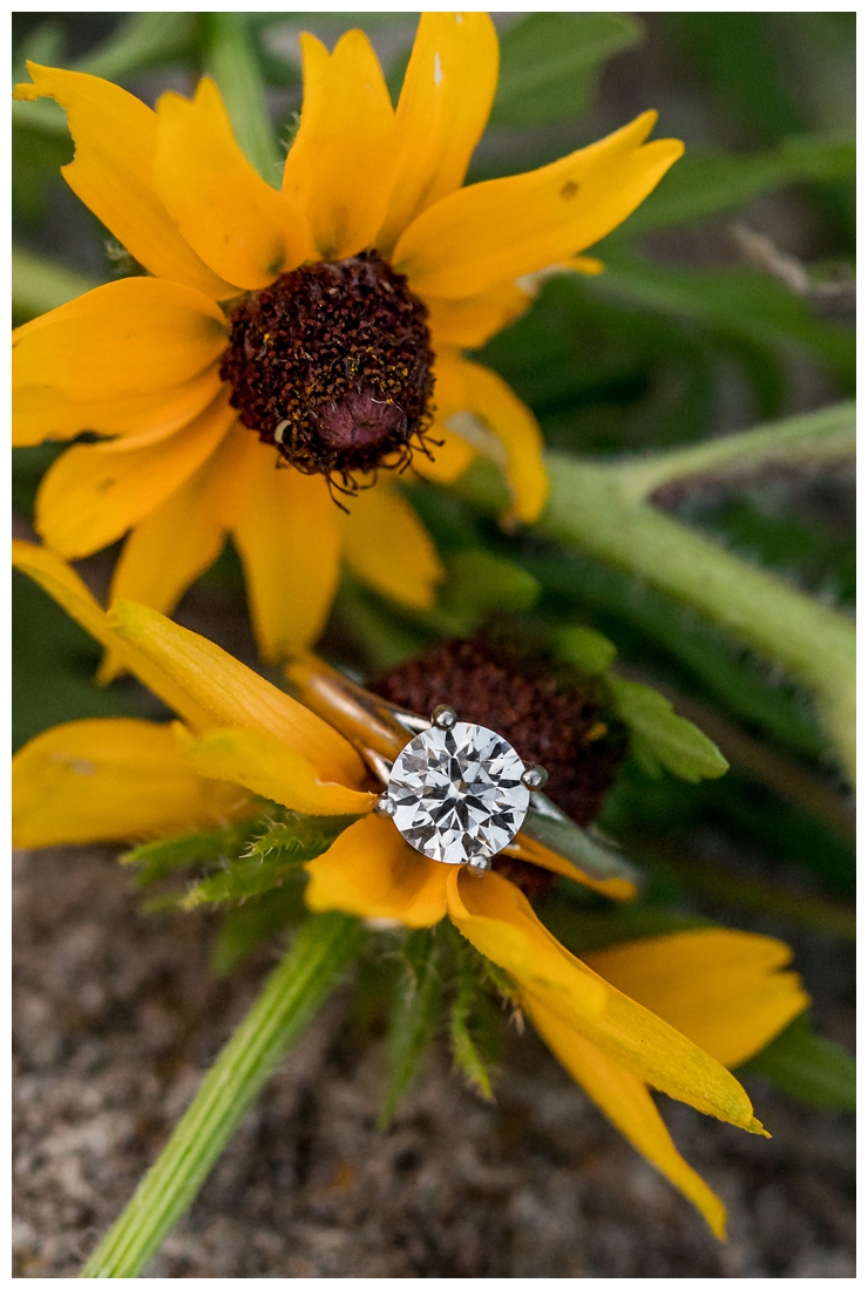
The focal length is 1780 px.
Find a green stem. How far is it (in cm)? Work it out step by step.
Position in the image: (229, 1092)
Opposite edges: (107, 1275), (345, 916)
Size in pixels = √((345 - 107)² + (1275 - 916)²) = 431 px
Real size ≈ 2.2 cm
Distance from the camera = focal length × real size / size in pixels = 1780 × 2.2 / 431 = 9.1 cm
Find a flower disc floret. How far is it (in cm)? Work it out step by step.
Position in the image: (334, 368)
Opposite edges: (306, 265), (365, 472)
Size in pixels = √((365 - 306)² + (472 - 265)²) = 215 px
Real size ≈ 1.1 cm
Distance from the camera = focal length × real size / size in pixels = 1780 × 1.1 / 215 = 9.1 cm
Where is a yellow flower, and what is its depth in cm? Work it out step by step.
Position in the image: (387, 878)
Opposite edges: (20, 563), (761, 1131)
Size in pixels = √((761 - 20)² + (1131 - 563)²) = 934 px
Real size ≈ 4.7 cm
Distance from the camera = focal length × real size / size in pixels = 1780 × 4.7 / 934 = 9.0 cm
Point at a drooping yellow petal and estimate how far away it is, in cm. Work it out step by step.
Position in the image: (592, 1002)
Opposite edges: (448, 888), (763, 1131)
Size in pixels = √((763 - 448)² + (1131 - 888)²) = 398 px
Real size ≈ 1.8 cm
Distance from the camera = focal length × real size / size in pixels = 1780 × 1.8 / 398 = 8.1 cm
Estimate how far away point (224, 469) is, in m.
0.099
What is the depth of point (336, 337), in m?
0.092
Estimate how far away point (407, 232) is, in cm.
9.3
